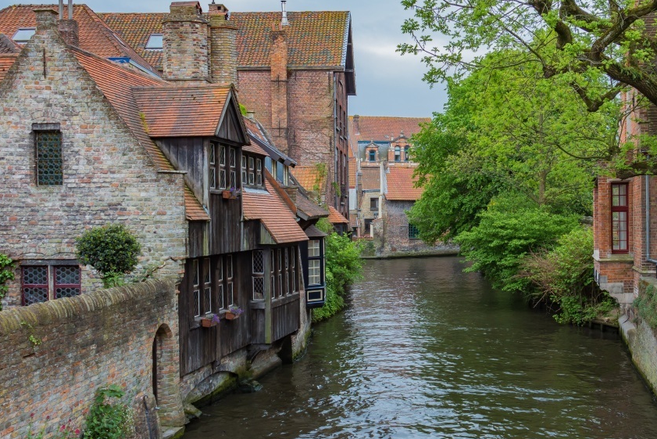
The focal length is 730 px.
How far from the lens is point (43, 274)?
570 inches

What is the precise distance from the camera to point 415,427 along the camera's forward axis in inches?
588

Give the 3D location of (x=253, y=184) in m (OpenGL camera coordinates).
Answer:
(-1.95, 0.92, -19.06)

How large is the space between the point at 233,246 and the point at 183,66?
5.12 m

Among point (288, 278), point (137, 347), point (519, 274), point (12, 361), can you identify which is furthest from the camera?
point (519, 274)

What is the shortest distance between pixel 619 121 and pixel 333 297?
13.3 metres

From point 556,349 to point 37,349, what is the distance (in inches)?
645

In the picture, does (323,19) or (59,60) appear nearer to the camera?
(59,60)

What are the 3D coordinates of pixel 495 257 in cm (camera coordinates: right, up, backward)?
(743, -167, -3212)

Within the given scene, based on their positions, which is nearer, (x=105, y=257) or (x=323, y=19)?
(x=105, y=257)

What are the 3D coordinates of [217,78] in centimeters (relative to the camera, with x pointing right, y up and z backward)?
(-313, 397, -2067)

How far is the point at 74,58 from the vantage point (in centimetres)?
1398

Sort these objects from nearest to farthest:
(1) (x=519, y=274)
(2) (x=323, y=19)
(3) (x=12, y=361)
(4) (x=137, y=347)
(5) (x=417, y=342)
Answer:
(3) (x=12, y=361) → (4) (x=137, y=347) → (5) (x=417, y=342) → (1) (x=519, y=274) → (2) (x=323, y=19)

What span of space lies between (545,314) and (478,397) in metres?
12.9

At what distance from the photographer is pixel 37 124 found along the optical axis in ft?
46.7

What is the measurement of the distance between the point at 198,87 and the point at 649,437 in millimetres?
11502

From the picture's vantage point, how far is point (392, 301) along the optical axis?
107 feet

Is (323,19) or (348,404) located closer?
(348,404)

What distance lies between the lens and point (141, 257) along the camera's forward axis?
1392 centimetres

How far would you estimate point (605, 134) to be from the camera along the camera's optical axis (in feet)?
63.4

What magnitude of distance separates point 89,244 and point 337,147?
26.1 metres

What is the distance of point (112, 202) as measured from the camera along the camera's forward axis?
14.1 m

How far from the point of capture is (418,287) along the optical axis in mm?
37890
